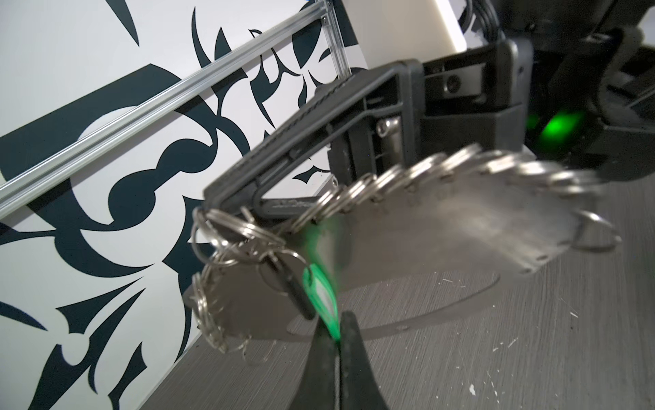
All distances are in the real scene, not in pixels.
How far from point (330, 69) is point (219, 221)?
0.801 meters

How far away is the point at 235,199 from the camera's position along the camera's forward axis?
0.246 feet

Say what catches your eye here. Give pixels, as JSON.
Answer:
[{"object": "keys", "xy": [316, 295]}, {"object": "keyring", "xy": [408, 178]}]

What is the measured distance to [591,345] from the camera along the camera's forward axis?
0.312 meters

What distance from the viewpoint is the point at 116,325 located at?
0.451 m

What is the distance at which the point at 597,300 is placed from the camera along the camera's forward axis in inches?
13.42

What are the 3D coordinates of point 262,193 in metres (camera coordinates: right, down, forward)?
(-0.025, -0.001, 0.079)

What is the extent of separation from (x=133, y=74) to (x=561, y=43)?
0.569 meters

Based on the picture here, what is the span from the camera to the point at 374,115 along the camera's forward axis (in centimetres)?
8.4

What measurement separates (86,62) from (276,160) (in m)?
0.504

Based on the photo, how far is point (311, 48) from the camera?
0.690 meters

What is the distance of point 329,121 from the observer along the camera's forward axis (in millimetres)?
80

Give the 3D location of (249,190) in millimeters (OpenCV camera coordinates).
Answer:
(-29, -2, 77)

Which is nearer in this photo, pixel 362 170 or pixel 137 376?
pixel 362 170

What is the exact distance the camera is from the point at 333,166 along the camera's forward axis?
117mm

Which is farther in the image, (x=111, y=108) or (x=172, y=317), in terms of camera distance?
(x=172, y=317)

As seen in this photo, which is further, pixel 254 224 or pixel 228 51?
pixel 228 51

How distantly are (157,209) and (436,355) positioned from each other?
0.577 metres
